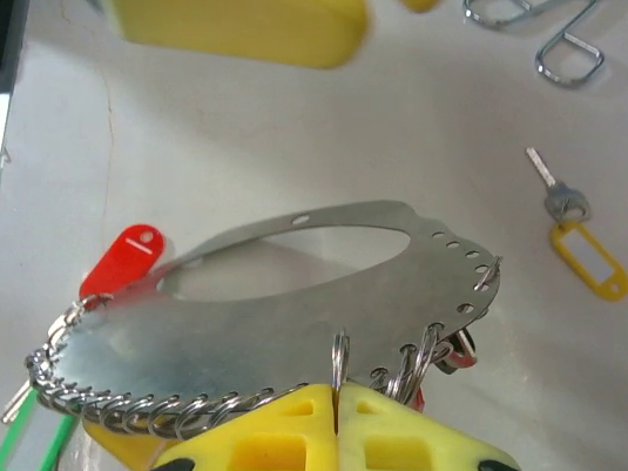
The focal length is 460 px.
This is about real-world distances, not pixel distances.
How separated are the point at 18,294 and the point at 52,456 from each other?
0.247 ft

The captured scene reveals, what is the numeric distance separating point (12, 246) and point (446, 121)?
0.795ft

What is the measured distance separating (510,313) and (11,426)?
0.734ft

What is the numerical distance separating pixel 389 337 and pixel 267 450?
0.05m

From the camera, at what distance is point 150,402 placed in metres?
0.13

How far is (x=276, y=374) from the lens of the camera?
11.7cm

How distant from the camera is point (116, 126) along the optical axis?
262 millimetres

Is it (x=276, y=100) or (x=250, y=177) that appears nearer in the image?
(x=250, y=177)

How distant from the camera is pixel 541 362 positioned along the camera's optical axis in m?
0.21

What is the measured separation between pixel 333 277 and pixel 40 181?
0.525 feet

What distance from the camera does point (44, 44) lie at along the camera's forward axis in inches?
11.33

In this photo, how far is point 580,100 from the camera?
0.29m

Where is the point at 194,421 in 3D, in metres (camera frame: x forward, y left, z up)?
(0.115, 0.030, -0.046)

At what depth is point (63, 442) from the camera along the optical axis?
0.612ft

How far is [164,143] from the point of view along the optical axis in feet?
0.84

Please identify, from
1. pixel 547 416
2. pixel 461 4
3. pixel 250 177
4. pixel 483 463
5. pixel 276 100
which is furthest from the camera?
pixel 461 4

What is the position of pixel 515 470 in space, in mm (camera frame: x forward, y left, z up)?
(60, -27, -31)

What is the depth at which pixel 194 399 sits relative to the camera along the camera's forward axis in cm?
12.0

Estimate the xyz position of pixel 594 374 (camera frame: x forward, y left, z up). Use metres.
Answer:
(0.209, -0.132, -0.065)

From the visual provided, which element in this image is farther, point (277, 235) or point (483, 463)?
point (277, 235)

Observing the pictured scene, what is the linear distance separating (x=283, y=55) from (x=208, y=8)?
0.040 ft

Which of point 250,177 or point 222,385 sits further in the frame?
point 250,177

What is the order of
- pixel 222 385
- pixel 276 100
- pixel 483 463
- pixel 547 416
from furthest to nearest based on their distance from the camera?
pixel 276 100 → pixel 547 416 → pixel 222 385 → pixel 483 463
